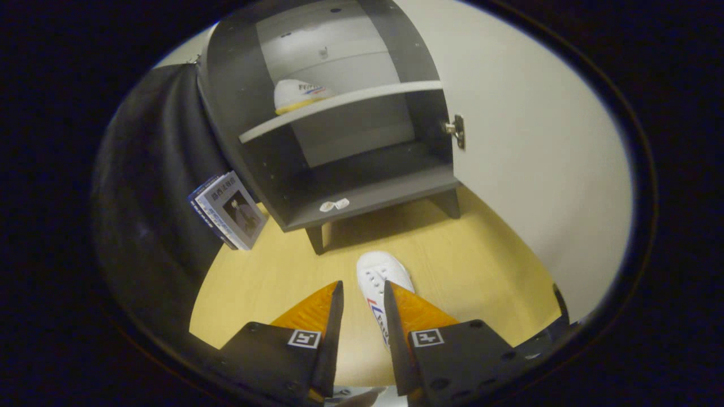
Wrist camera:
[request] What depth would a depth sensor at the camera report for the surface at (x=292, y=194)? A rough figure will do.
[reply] The camera is 385 mm from the surface at (x=292, y=194).
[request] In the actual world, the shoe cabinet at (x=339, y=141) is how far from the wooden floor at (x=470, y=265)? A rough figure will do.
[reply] Somewhere around 520 mm.
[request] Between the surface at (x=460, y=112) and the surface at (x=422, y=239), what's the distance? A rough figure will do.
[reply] Roughly 294 mm in a straight line.
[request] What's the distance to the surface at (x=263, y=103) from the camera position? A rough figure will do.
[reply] Maybe 297 mm.
